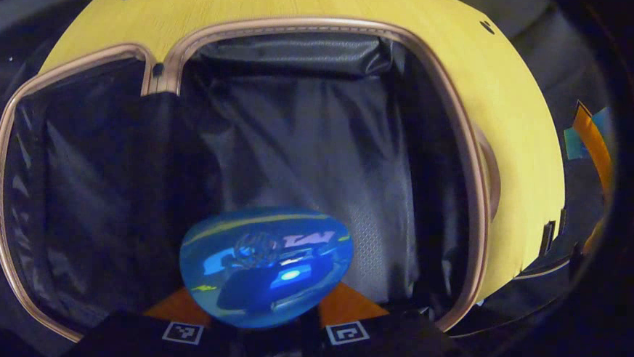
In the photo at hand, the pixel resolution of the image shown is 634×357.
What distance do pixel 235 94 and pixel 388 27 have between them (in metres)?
0.172

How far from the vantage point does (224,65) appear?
0.573 ft

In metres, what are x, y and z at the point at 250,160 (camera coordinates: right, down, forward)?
(-0.056, -0.017, 0.190)

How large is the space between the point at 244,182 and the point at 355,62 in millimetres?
169

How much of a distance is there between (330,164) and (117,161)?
0.174 meters

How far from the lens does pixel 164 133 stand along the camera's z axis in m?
0.121

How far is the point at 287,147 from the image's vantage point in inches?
7.84

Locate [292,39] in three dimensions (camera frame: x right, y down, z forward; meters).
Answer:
(-0.015, -0.140, 0.173)

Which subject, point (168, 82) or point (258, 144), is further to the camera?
point (258, 144)

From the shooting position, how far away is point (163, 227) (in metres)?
0.115

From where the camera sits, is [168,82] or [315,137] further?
[315,137]

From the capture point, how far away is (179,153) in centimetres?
13.3

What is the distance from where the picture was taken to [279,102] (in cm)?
20.4

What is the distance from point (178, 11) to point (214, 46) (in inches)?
7.74

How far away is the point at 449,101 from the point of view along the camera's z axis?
164mm

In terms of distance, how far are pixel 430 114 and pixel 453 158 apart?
0.050 m

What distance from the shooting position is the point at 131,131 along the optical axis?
0.393ft

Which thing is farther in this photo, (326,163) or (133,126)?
(326,163)

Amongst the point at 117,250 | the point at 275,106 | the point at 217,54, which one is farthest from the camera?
the point at 275,106

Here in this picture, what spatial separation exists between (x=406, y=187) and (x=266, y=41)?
19.8 centimetres

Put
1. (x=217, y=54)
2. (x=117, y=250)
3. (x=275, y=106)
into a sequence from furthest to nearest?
(x=275, y=106), (x=217, y=54), (x=117, y=250)

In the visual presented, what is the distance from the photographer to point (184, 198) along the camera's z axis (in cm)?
13.4

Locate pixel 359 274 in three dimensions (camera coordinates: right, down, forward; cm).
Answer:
(4.3, 9.9, 19.6)
